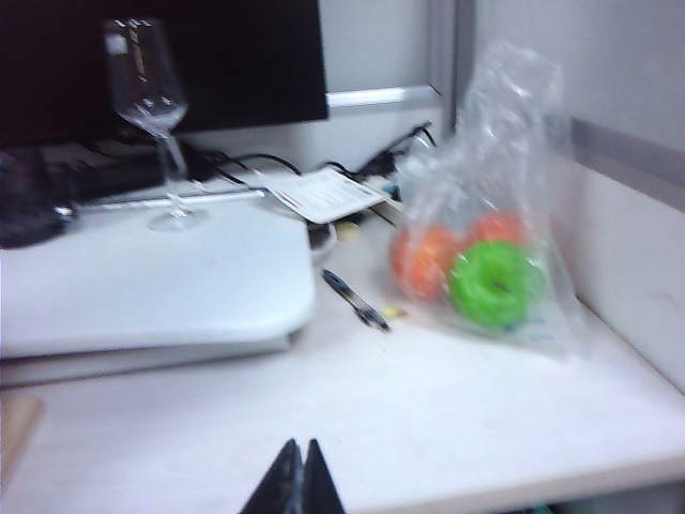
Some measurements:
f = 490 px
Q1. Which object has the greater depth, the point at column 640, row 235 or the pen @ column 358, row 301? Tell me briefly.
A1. That would be the pen @ column 358, row 301.

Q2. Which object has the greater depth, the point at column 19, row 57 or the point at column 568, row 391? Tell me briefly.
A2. That would be the point at column 19, row 57.

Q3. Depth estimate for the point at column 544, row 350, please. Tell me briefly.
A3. Depth: 419mm.

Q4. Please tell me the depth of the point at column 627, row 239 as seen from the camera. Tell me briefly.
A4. Its depth is about 408mm.

